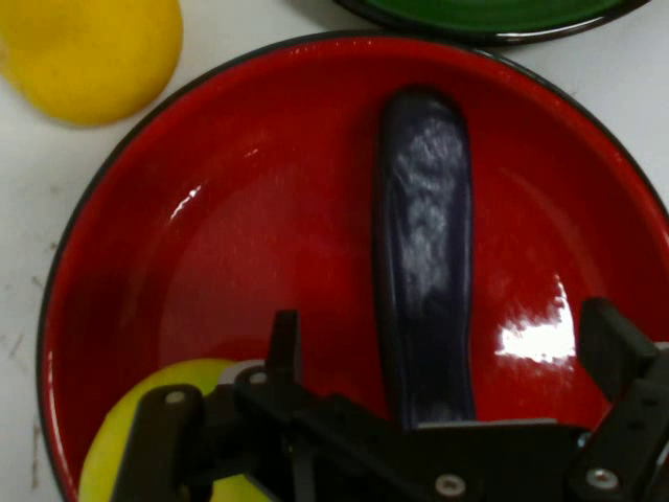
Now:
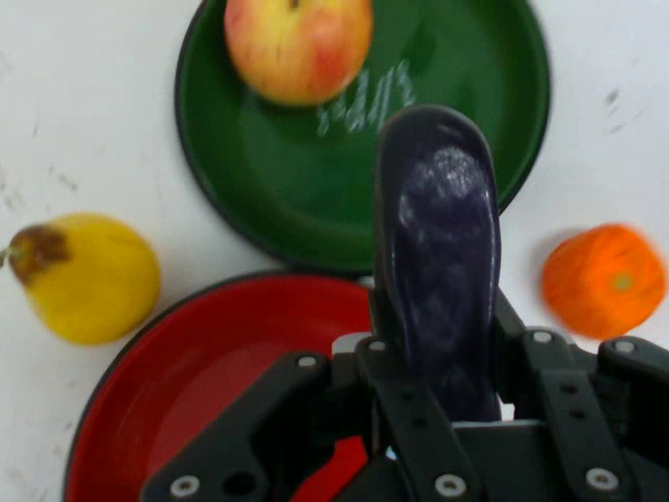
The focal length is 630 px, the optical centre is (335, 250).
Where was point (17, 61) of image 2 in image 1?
out of view
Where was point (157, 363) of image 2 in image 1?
[178, 155]
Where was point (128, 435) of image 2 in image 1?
[137, 257]
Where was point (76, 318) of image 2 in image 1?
[58, 64]
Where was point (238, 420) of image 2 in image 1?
on the gripper
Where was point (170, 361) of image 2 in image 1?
[197, 154]
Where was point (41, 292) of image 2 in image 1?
[1, 4]
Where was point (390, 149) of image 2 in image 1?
moved
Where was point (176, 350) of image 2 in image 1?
[205, 139]
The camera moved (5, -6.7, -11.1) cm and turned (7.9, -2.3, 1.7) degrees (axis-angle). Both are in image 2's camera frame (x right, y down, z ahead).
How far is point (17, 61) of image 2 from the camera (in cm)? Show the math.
Match in image 1: out of view, so can't triangulate
Depth ≈ 42.0 cm
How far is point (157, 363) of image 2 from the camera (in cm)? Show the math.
Match in image 1: (178, 155)
Lens distortion: small
Without the rotation = (178, 155) rotated by (-7.9, 2.3, -1.7) degrees = (205, 247)
Shift in y = 247 − 363 = -116 px
Pixels from centre = 247 − 250 = -3 px
Depth = (focal length × move down − pixels from centre × move ahead) ÷ shift = (630 × (-6.7) − (-3) × (-11.1)) ÷ (-116) = (-4221 − 33.3) ÷ (-116) = -4254.3 ÷ (-116) = 36.7 cm
